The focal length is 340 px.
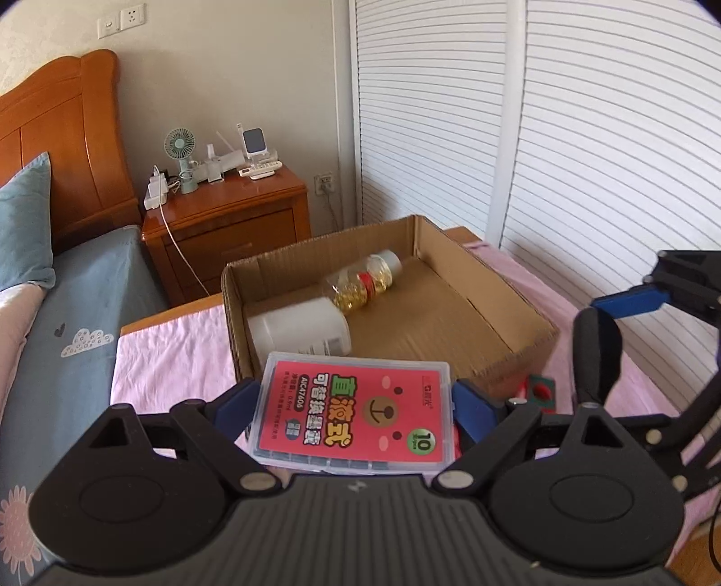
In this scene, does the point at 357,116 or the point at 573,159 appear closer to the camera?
the point at 573,159

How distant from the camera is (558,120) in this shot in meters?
0.44

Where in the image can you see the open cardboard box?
(532, 343)

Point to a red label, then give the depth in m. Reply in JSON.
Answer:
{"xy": [356, 413], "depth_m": 0.134}

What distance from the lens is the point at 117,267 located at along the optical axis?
0.65 meters

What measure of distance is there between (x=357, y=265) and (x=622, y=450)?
12.54 inches

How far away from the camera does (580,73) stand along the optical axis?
357 mm

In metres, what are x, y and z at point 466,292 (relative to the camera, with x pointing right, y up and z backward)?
(0.125, 0.011, -0.364)

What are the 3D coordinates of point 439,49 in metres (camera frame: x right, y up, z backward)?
(0.210, 0.634, -0.646)

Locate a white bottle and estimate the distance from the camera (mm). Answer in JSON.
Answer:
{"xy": [302, 329], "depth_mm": 287}

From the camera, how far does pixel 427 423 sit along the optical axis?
131 mm

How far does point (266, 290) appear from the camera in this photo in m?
0.39

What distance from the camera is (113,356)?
1.504ft

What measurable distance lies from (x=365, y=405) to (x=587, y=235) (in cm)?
56.1

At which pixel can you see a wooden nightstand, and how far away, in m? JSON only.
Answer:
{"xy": [225, 221], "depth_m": 0.830}

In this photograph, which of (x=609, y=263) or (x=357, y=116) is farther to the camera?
(x=357, y=116)

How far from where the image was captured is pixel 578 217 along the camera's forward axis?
1.608 ft

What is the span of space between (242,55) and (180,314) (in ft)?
3.29

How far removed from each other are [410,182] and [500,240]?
0.42m

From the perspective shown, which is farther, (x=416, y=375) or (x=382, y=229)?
(x=382, y=229)

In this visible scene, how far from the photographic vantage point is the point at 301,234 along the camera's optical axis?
98.3 centimetres
